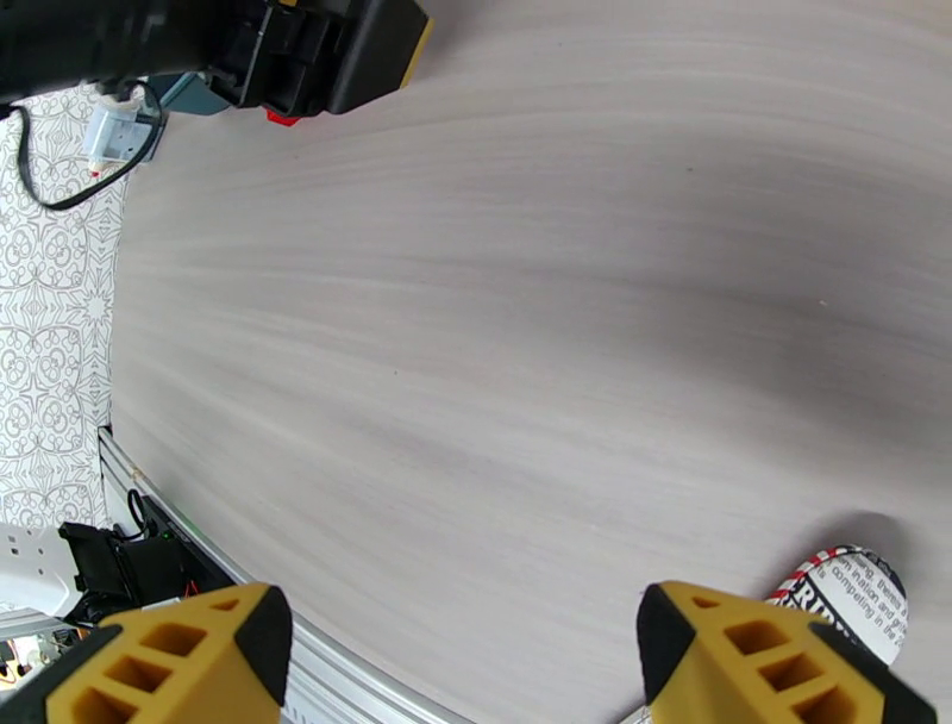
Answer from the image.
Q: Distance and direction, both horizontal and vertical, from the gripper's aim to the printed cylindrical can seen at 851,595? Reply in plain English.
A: The move is 0.12 m right and 0.03 m down.
